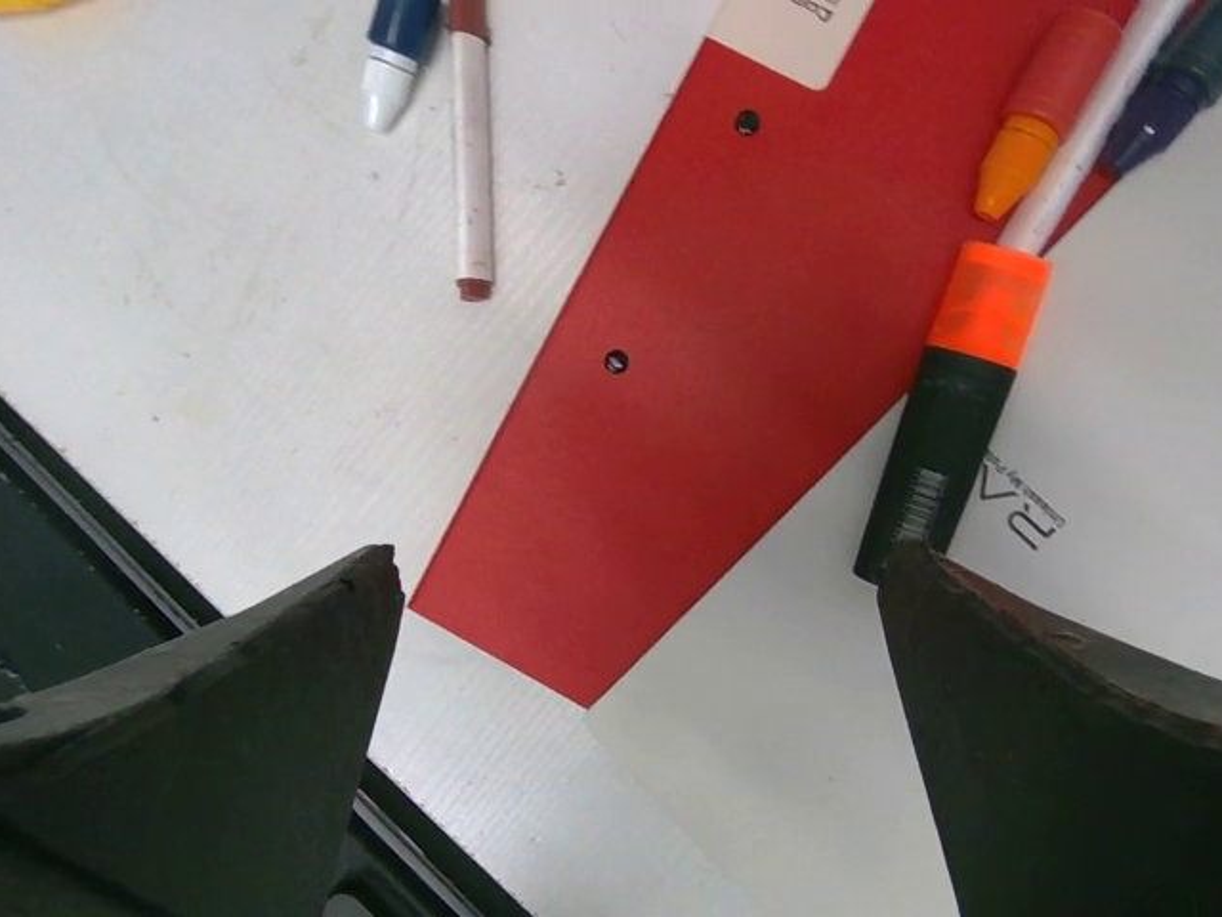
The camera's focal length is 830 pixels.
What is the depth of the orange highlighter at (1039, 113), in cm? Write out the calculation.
Actual span ~ 1.8 cm
Opposite edges: (1010, 96), (1066, 129)
Apparent span = sqrt((1066 - 1010)**2 + (129 - 96)**2) = 65 px
Depth = focal length * actual span / apparent span = 830 * 1.8 / 65 = 23.0 cm
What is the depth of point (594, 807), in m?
0.298
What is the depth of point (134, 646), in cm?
33.9
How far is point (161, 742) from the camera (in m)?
0.077
